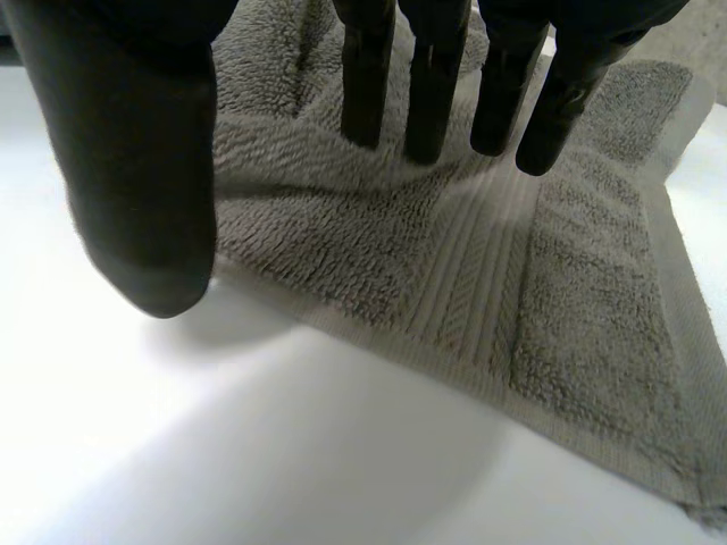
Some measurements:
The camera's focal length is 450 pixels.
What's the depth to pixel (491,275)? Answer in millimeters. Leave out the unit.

164

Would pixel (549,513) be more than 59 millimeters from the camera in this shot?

Yep.

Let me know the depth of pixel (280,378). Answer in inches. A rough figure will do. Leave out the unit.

5

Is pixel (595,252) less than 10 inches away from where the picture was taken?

Yep.

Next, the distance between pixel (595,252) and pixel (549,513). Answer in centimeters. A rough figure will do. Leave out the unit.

12

